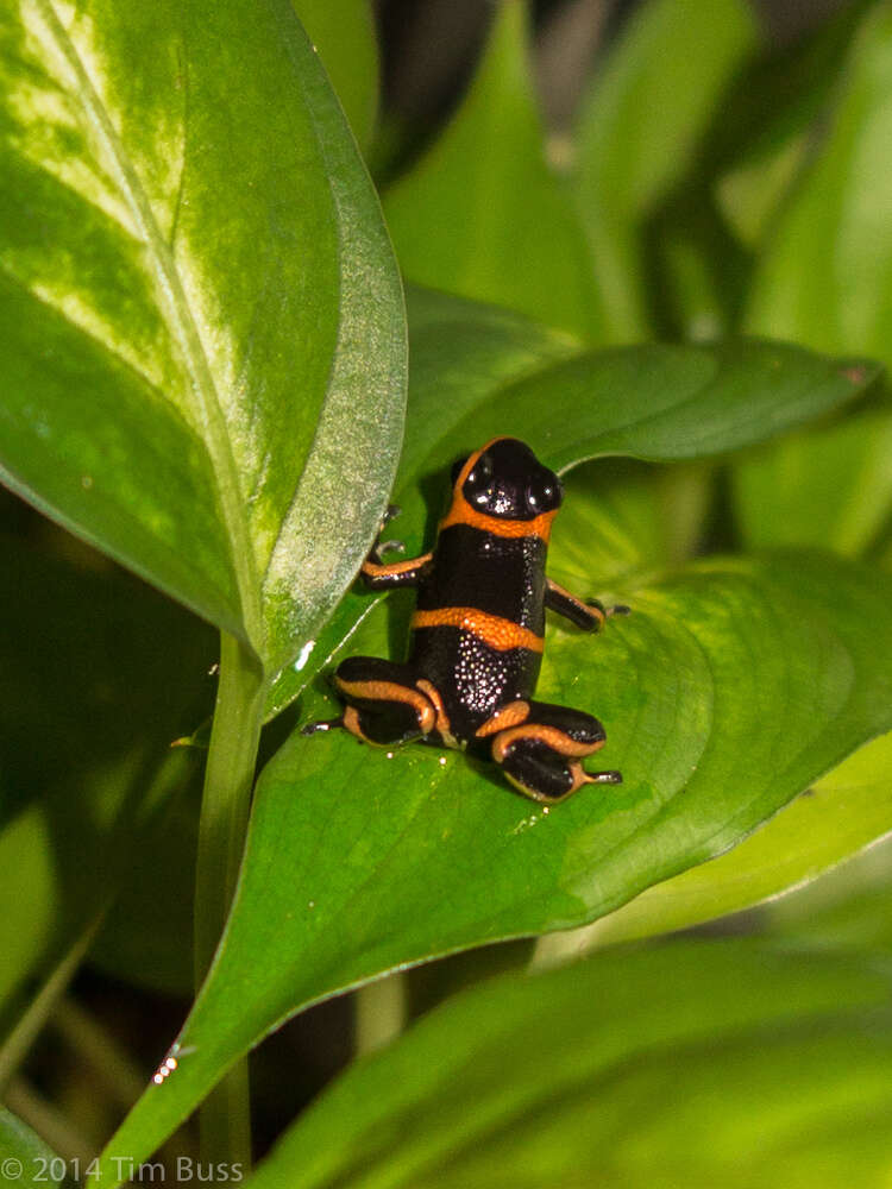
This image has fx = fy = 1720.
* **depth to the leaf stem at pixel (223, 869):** 3.6in
